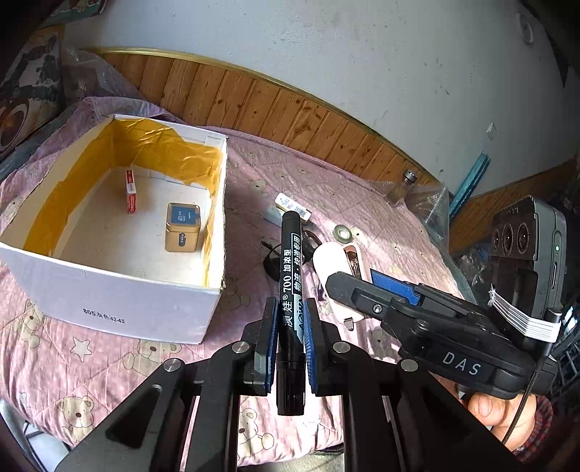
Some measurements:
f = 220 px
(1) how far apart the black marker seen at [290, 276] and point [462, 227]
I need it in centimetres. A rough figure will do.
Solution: Around 178 centimetres.
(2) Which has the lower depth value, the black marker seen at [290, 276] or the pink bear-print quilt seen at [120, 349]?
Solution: The black marker.
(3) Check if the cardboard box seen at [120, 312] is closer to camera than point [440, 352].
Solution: No.
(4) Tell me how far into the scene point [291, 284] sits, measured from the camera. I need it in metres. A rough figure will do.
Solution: Around 0.13 metres.
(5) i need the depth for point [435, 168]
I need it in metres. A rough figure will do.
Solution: Around 0.91 metres.
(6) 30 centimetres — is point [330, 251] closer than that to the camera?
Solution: Yes.
